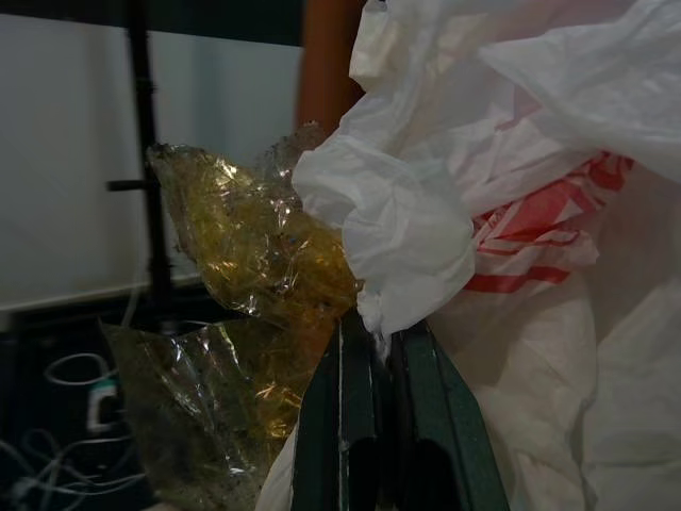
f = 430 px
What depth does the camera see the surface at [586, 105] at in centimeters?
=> 8.6 cm
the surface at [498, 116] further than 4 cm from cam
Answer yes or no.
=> yes
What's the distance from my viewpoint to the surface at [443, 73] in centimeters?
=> 9.9 cm
